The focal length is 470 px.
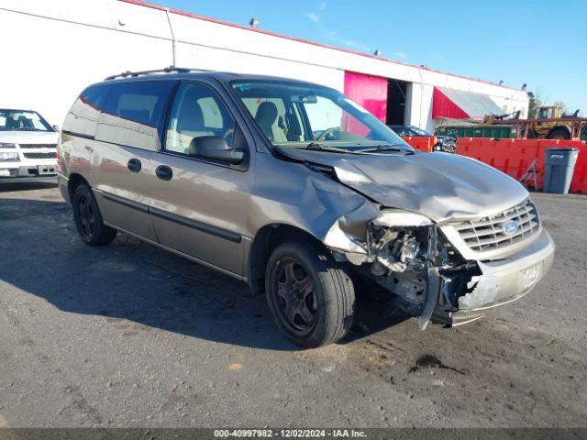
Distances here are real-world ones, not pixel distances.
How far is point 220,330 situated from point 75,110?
3591mm

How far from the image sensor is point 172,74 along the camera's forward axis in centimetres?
426

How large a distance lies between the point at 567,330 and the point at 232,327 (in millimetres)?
2542

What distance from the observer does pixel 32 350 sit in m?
3.15

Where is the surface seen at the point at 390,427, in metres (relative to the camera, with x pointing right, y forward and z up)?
(0.50, 2.42, -1.08)

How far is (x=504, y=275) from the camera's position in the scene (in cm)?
277

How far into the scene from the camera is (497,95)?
139ft

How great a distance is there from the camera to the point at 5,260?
5031 millimetres

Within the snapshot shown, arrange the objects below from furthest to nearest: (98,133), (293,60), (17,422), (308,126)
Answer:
(293,60) > (98,133) > (308,126) > (17,422)

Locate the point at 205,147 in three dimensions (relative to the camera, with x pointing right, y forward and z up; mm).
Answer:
(-610, 3252, 508)

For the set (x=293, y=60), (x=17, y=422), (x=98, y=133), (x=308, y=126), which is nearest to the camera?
(x=17, y=422)

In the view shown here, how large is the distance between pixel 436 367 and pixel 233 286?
6.61ft

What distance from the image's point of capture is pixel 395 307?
295 centimetres

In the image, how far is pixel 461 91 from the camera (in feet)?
119

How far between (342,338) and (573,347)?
161 cm

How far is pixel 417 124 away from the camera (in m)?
32.8

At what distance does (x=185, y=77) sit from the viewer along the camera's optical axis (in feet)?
13.3

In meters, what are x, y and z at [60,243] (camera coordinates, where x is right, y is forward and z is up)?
(-2.87, 5.77, -0.29)

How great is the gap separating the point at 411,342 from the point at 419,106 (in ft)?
103

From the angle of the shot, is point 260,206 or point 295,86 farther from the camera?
point 295,86

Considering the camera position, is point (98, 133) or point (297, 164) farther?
point (98, 133)

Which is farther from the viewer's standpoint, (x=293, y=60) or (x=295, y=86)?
(x=293, y=60)

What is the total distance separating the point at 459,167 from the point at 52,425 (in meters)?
3.10
